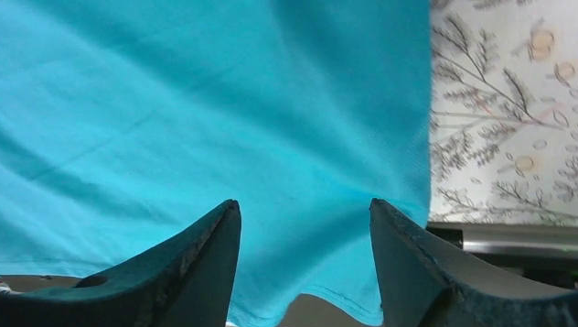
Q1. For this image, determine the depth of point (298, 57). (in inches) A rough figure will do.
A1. 9 inches

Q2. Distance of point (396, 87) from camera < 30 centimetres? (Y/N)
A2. Y

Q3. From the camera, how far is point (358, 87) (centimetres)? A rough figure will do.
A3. 21 centimetres

